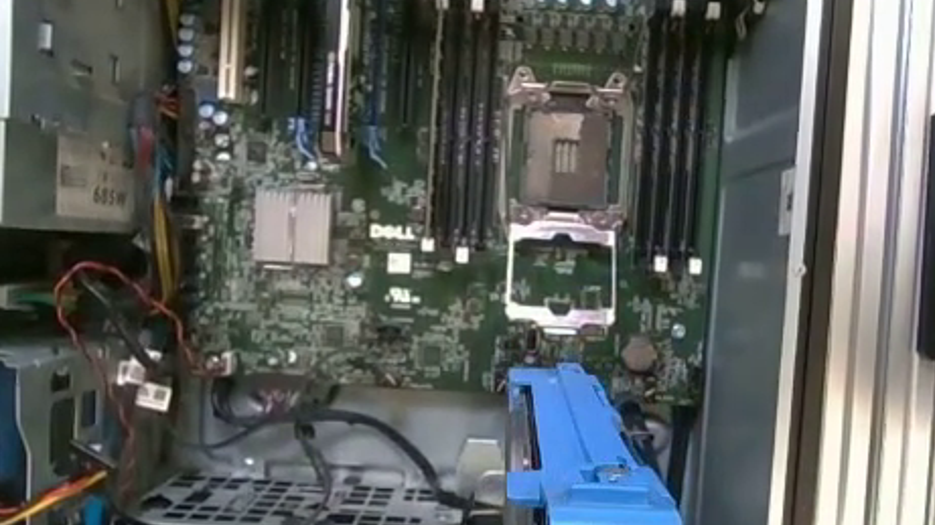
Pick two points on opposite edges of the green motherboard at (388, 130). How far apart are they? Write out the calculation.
Physical size ~ 31.7 cm
Edges: (185, 118), (719, 151)
Size in pixels = sqrt((719 - 185)**2 + (151 - 118)**2) = 535 px
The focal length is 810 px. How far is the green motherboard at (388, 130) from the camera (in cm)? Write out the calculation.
Depth = focal length * physical size / size in pixels = 810 * 31.7 / 535 = 48.0 cm
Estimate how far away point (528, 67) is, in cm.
47.6
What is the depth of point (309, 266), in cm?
48.1
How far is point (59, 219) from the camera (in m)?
0.373
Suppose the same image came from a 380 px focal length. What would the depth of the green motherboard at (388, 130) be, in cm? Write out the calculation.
Depth = focal length * physical size / size in pixels = 380 * 31.7 / 535 = 22.5 cm
